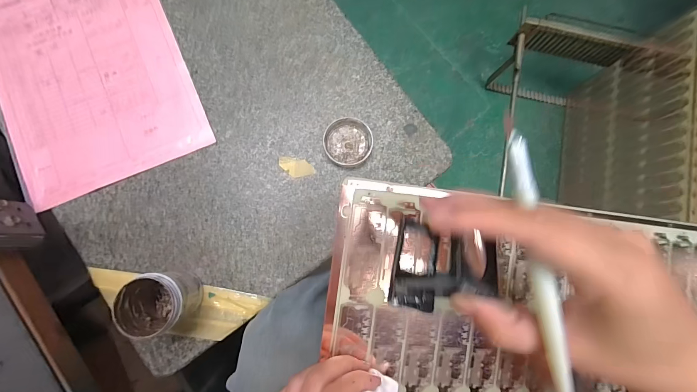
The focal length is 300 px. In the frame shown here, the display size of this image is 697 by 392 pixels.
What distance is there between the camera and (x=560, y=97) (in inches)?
35.18

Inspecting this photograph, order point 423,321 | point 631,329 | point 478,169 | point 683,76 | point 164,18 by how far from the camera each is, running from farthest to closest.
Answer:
point 478,169 → point 683,76 → point 164,18 → point 423,321 → point 631,329

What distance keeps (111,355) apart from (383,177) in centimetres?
51.8

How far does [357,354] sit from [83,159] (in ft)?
1.201

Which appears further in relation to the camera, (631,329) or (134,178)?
(134,178)

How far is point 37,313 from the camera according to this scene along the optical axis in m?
0.254

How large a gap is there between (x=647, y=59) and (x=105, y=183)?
104.6 cm

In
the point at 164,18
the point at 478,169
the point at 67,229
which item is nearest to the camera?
the point at 67,229

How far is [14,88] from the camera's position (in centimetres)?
34.6

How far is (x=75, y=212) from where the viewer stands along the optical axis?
13.03 inches

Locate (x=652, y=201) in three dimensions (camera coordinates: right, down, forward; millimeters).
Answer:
(592, 10, 574)

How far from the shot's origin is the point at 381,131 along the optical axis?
0.359 m

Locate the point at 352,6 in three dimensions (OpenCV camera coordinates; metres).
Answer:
(0.011, -0.588, 0.913)

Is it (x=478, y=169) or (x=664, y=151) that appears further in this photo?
(x=478, y=169)

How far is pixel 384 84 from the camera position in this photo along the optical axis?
36.7 cm

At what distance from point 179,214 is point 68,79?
213mm

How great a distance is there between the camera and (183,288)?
28.8 cm

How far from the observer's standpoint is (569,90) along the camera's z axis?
2.851 feet

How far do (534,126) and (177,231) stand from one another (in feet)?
3.277

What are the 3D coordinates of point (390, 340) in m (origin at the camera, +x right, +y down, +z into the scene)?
(0.036, 0.123, 0.251)

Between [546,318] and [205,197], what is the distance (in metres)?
0.332

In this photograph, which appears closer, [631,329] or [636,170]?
[631,329]

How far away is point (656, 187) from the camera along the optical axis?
572mm
